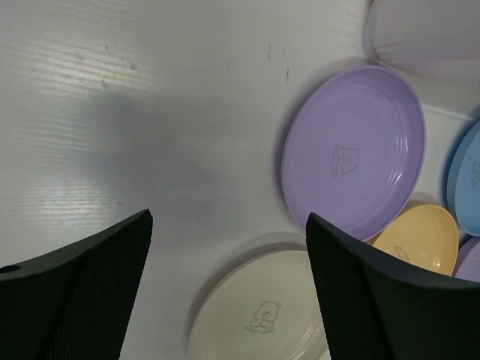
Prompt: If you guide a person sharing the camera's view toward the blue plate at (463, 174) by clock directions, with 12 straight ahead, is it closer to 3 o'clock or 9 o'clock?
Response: 3 o'clock

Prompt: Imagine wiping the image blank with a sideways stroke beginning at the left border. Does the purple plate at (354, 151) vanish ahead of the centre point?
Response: no

